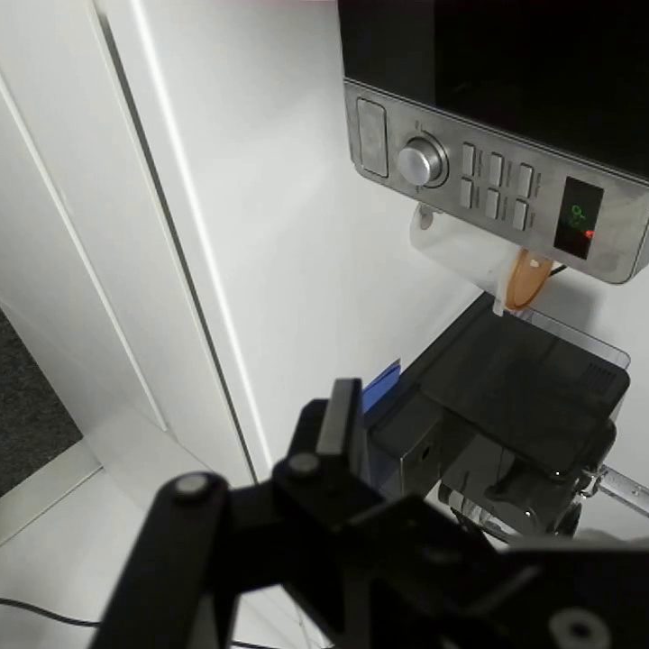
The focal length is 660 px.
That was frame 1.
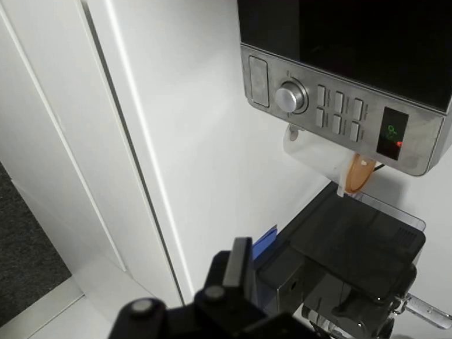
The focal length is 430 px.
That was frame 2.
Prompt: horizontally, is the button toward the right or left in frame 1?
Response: Right

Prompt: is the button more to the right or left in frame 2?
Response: Right

